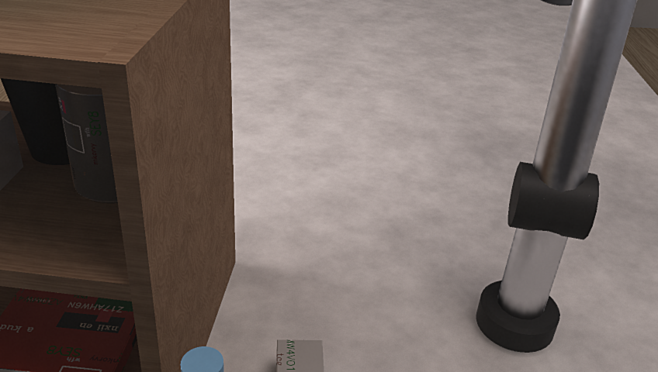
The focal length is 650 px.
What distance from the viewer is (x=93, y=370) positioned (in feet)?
2.00

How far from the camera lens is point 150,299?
1.603 ft

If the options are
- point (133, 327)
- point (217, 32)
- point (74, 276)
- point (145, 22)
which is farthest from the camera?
point (133, 327)

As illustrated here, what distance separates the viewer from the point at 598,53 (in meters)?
0.56

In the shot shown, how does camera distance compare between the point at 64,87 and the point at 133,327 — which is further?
the point at 133,327

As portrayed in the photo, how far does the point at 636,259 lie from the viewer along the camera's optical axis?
863mm

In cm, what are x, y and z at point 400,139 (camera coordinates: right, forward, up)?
(12.2, 110.3, 8.0)

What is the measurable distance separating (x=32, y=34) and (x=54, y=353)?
13.27 inches

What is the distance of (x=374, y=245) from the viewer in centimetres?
85.4

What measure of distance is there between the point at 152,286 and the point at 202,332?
20.0 centimetres

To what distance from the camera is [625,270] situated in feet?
2.76

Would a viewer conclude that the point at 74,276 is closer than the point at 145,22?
No

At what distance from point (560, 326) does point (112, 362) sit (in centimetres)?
48.9

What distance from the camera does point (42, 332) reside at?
25.34 inches

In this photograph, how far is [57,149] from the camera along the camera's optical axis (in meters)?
0.60

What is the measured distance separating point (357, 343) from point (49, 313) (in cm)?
32.3

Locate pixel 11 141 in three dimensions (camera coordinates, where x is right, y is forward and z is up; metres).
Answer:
(-0.285, 0.583, 0.040)

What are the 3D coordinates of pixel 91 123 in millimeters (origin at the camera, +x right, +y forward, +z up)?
(-190, 521, 50)

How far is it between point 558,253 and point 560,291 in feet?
0.53

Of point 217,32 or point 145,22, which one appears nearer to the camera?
point 145,22

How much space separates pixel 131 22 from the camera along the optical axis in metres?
0.45

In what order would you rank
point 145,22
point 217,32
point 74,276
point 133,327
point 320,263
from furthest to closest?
point 320,263 → point 133,327 → point 217,32 → point 74,276 → point 145,22

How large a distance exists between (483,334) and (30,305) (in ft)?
1.60
